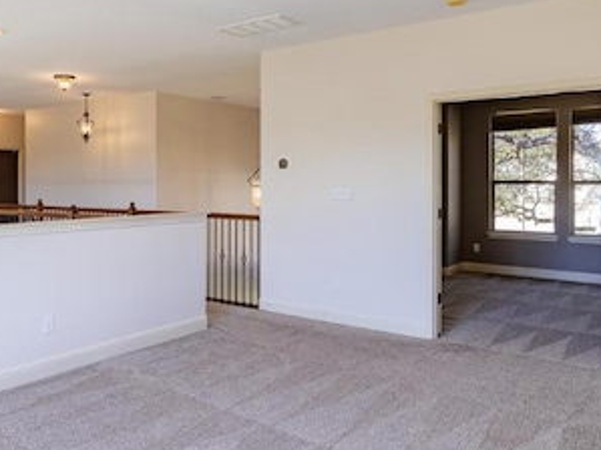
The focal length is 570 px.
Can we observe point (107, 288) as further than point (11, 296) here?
Yes

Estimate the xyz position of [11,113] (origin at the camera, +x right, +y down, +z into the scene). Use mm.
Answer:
(-5751, -2213, 10383)

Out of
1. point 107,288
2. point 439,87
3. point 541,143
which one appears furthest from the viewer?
point 541,143

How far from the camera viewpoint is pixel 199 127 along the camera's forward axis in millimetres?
9369

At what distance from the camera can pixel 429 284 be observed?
5193 millimetres

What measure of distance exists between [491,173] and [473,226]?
829 mm

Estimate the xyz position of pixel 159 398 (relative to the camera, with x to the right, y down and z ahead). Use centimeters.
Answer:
(-91, 109, 354)

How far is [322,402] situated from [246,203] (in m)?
7.23

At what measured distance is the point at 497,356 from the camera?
15.8 feet

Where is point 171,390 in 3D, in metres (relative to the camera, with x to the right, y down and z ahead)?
(-0.86, 1.08, 3.68)

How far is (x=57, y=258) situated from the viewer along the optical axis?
3.83 meters

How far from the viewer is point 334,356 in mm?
4596

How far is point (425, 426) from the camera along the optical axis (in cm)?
339

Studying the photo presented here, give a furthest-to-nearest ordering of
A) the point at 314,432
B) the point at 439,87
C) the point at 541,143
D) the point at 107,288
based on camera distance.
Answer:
the point at 541,143 > the point at 439,87 > the point at 107,288 > the point at 314,432

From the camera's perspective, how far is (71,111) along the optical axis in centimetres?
935

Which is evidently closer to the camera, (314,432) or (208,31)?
(314,432)

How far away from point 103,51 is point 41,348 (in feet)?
10.7

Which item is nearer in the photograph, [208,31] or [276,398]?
[276,398]

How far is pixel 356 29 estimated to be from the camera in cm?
513

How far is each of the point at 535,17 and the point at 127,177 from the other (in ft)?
20.6

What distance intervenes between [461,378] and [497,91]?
226cm

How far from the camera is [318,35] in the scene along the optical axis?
17.3 feet

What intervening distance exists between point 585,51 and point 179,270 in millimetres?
3580
